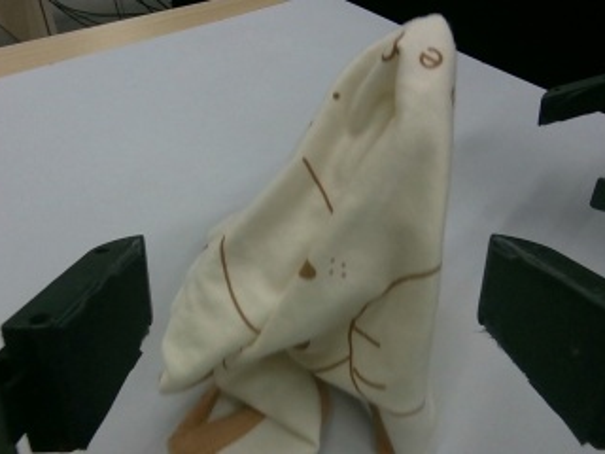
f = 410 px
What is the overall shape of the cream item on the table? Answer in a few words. A crumpled, upright peak
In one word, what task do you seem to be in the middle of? Grasping
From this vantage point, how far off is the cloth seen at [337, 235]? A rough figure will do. 0.14 m
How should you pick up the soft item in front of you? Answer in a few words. Pinch a raised fold gently
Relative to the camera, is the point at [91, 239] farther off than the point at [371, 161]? yes
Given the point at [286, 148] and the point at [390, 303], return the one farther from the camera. the point at [286, 148]
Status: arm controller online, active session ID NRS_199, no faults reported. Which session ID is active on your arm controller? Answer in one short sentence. The active session ID is NRS_199.
